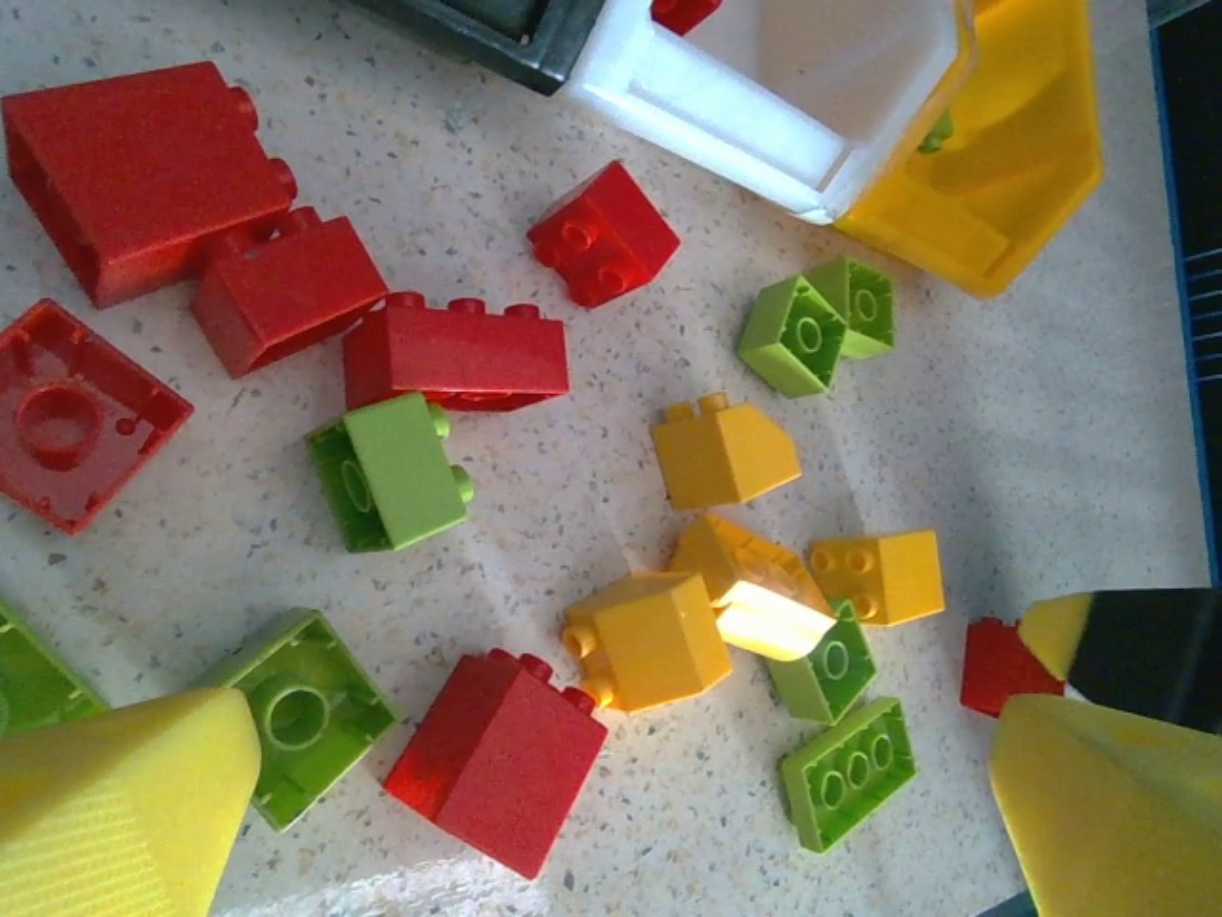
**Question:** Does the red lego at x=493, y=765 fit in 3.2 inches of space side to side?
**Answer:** Yes

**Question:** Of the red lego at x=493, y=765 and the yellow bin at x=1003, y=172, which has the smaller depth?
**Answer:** The nearer one is the red lego.

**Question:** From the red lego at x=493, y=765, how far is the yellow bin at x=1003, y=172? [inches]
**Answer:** Roughly 13 inches in a straight line.

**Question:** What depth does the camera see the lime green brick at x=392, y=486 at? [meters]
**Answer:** Maybe 0.16 meters.

